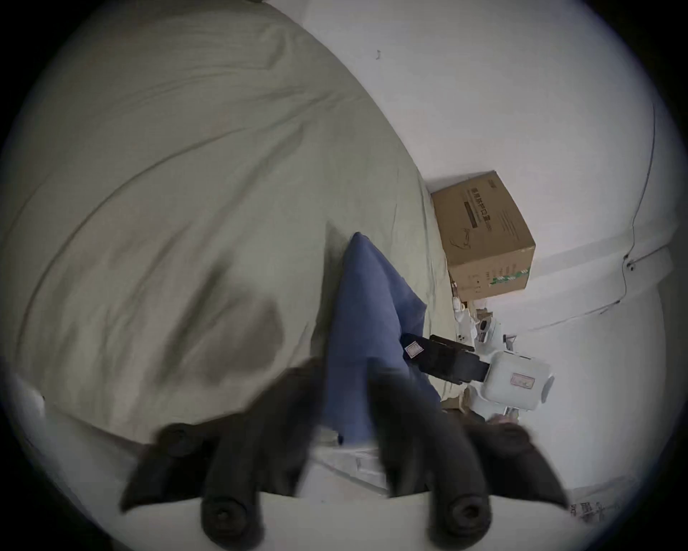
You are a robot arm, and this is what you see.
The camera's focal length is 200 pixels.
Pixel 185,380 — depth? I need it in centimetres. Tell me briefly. Pixel 185,380 sits about 8.0 centimeters away.
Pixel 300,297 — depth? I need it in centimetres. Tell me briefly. Pixel 300,297 sits about 16.5 centimeters away.
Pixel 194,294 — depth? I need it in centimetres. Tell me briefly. Pixel 194,294 sits about 9.8 centimeters away.
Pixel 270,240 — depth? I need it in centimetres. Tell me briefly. Pixel 270,240 sits about 15.3 centimeters away.
